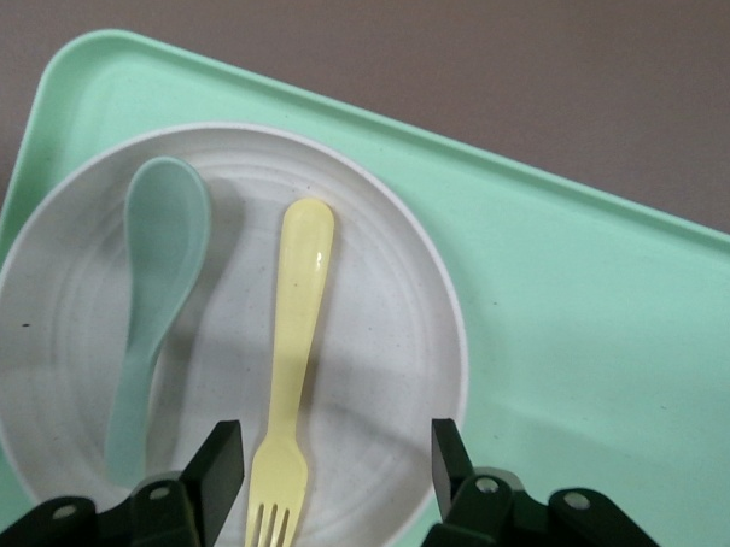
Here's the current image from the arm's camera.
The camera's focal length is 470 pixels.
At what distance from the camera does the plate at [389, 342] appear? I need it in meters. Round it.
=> It's about 0.21 meters away.
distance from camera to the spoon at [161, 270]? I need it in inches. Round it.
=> The spoon at [161, 270] sits about 8 inches away.
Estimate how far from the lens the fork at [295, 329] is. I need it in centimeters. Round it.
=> Maybe 20 centimeters.
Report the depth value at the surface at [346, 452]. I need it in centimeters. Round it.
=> 21 centimeters, roughly.
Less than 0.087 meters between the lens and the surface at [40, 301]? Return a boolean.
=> false
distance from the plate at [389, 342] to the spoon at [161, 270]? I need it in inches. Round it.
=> approx 4 inches
